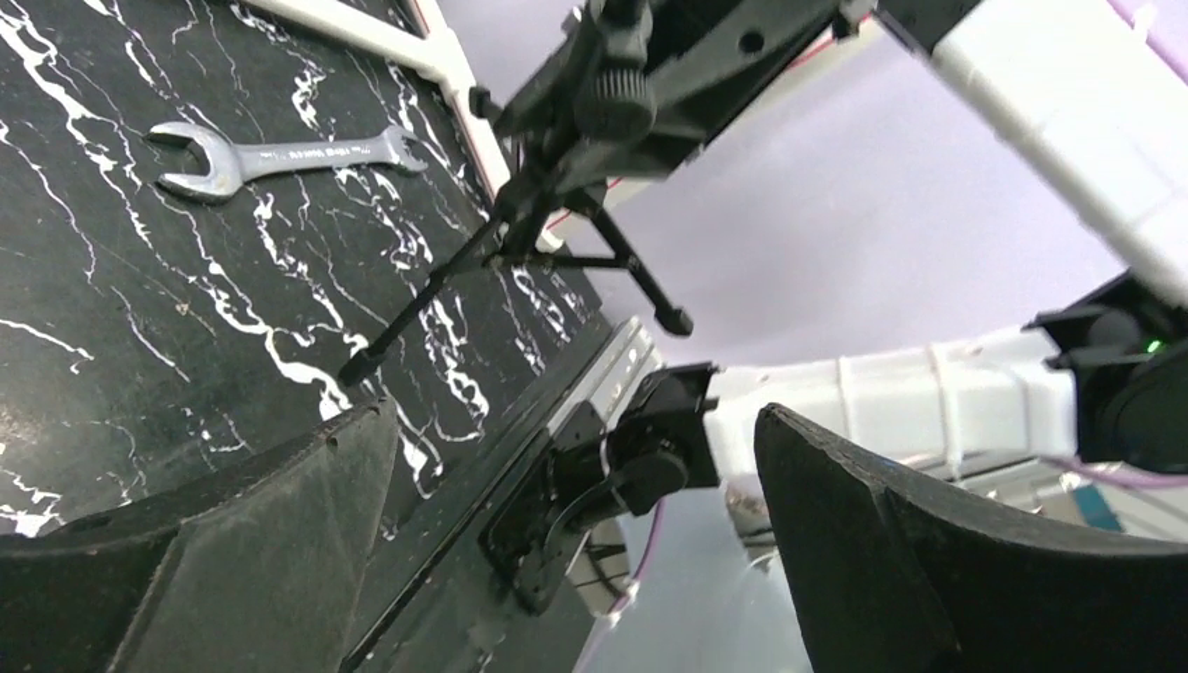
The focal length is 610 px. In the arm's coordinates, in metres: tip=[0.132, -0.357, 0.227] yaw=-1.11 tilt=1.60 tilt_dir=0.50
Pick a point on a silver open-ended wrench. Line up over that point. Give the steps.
Silver open-ended wrench: at (237, 164)
Going straight down, the gripper lands at: (175, 603)
Gap right in the image: about -0.073 m, ignoring height (the point only appears right of the landing spot because of the viewpoint)
Gap up in the image: about 0.225 m
Image right, in the arm's axes = (cos(yaw), sin(yaw)) = (cos(-1.11), sin(-1.11)) = (0.445, -0.896)
Image up, in the arm's axes = (-sin(yaw), cos(yaw)) = (0.896, 0.445)
Move = gap right * image right + gap up * image up = -0.073 * (0.445, -0.896) + 0.225 * (0.896, 0.445) = (0.169, 0.166) m
Target = tip + move = (0.132, -0.357) + (0.169, 0.166) = (0.301, -0.191) m
Length of the move = sqrt(0.169^2 + 0.166^2) = 0.237 m
Lined up before moving (within 0.02 m)? 0.237 >= 0.02, so no
